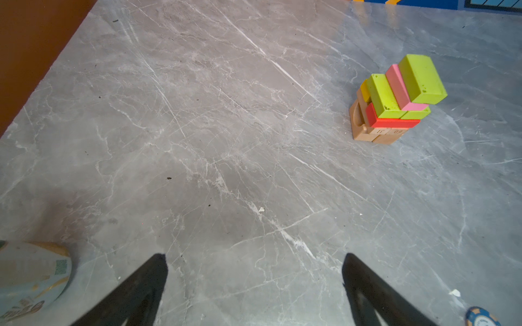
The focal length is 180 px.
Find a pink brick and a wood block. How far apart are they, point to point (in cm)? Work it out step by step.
Pink brick: pixel (394, 76), depth ≈ 23.8 cm
Wood block: pixel (359, 131), depth ≈ 28.2 cm
Offset across the image ≈ 6.4 cm
Depth offset = 28.2 - 23.8 = 4.4 cm
Distance = sqrt(offset across the image^2 + depth offset^2) = sqrt(6.4^2 + 4.4^2) = 7.8 cm
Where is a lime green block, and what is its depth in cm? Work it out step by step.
Position in the image: (421, 78)
Edges: (409, 54), (432, 104)
Apparent size = sqrt((432 - 409)^2 + (104 - 54)^2) = 55 px
Real size ≈ 6.4 cm
Depth = focal length * real size / apparent size = 180 * 6.4 / 55 = 20.9 cm
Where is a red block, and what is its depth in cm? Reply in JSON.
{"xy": [376, 122], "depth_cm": 24.5}
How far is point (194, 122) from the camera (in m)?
0.30
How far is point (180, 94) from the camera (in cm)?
32.2
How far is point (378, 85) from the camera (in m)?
0.25
